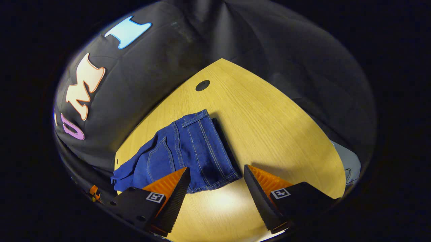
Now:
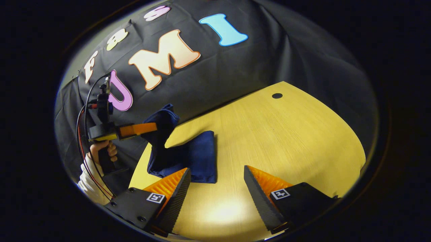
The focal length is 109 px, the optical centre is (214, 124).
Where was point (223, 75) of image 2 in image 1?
[131, 81]
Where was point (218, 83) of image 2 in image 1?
[130, 92]
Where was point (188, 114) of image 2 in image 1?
[124, 130]
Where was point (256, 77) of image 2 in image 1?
[172, 67]
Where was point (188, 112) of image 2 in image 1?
[122, 128]
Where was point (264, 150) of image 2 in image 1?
hidden
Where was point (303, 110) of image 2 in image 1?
[240, 105]
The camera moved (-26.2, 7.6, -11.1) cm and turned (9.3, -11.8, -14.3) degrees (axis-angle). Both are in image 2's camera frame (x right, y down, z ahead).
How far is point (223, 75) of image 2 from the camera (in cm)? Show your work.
Match in image 1: (131, 81)
Lens distortion: too large to triangulate
Depth ≈ 51.9 cm
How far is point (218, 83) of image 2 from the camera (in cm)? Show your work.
Match in image 1: (130, 92)
Lens distortion: too large to triangulate
Depth ≈ 54.9 cm
